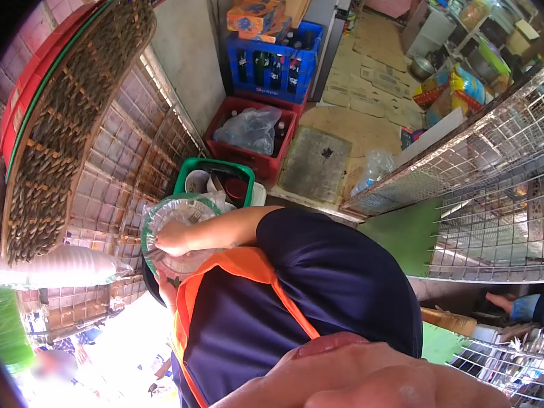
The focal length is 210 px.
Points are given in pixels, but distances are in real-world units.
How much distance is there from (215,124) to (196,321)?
98.2cm

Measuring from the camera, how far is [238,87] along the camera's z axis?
39.49 inches

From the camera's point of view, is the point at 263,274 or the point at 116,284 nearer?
the point at 263,274

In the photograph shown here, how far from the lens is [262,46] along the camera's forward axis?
69.6 centimetres

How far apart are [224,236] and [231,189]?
34.8 cm

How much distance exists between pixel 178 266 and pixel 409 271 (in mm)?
756

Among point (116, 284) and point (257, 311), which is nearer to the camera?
point (257, 311)

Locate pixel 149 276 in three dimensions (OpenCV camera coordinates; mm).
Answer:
(-425, 242, 599)

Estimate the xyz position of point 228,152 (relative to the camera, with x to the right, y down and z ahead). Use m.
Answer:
(-0.217, -0.255, 1.001)

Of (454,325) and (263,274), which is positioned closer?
(263,274)

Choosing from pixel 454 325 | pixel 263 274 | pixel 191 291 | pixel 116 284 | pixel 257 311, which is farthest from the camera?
pixel 454 325

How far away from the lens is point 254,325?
0.20 meters

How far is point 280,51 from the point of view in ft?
2.31

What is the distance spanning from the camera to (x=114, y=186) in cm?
45.2

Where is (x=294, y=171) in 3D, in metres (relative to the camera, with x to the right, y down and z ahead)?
(0.136, -0.197, 1.262)

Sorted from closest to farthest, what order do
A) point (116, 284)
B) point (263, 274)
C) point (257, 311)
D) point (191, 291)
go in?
point (257, 311)
point (263, 274)
point (191, 291)
point (116, 284)

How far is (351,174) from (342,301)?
48.39 inches

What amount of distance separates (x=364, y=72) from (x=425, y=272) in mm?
1649

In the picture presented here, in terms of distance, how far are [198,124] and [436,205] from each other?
3.411ft

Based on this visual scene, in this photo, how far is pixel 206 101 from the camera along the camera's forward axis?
2.754 feet

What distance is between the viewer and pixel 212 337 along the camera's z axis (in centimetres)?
21.3

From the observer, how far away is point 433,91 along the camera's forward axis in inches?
45.94

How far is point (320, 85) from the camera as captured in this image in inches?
46.88
